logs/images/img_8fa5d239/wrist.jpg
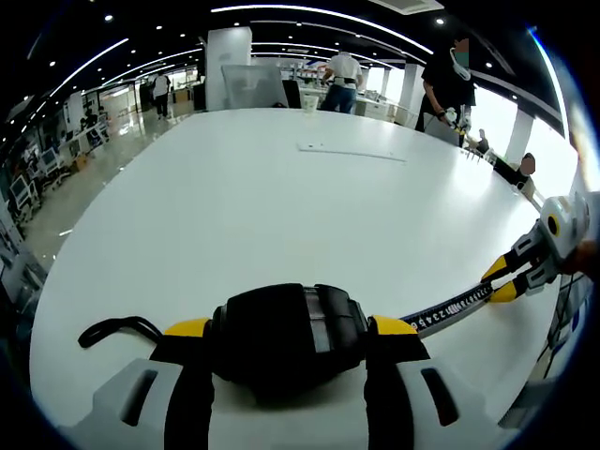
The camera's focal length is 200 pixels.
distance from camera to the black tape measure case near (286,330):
0.07 meters
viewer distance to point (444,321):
0.14 meters
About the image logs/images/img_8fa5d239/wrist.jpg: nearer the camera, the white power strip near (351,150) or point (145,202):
point (145,202)
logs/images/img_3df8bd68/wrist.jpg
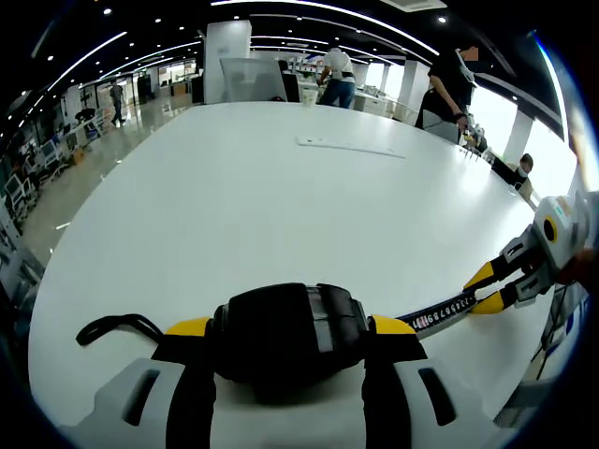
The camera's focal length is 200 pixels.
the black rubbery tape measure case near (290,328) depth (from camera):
0.07 meters
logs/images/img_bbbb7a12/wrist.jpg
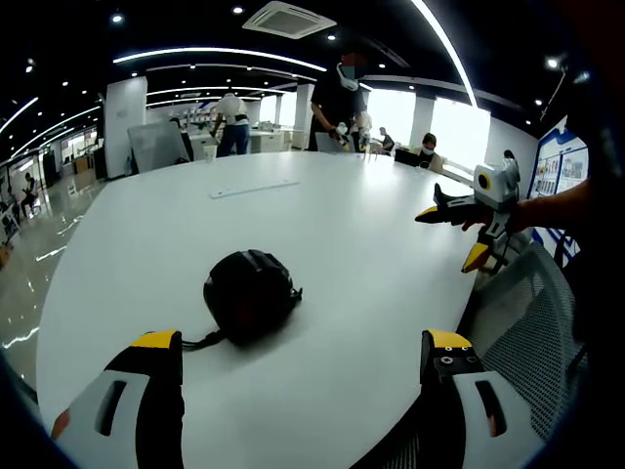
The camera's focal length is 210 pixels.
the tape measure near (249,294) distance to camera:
0.17 meters
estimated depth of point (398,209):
0.59 meters
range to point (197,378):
0.15 meters
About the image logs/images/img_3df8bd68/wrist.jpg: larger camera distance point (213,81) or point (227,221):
point (213,81)
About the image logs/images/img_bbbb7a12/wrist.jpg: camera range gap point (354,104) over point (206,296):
1.23 meters
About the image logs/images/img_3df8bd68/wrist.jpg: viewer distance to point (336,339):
0.07 meters
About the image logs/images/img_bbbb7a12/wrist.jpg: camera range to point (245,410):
0.13 meters
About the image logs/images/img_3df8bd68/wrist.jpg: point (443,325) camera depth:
0.15 meters
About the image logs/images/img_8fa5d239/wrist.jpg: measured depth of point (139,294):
0.15 meters
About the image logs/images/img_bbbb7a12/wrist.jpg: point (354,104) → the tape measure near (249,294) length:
1.73 meters
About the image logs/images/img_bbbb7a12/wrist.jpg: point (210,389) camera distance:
0.14 meters
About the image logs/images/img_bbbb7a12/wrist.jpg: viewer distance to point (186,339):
0.18 meters
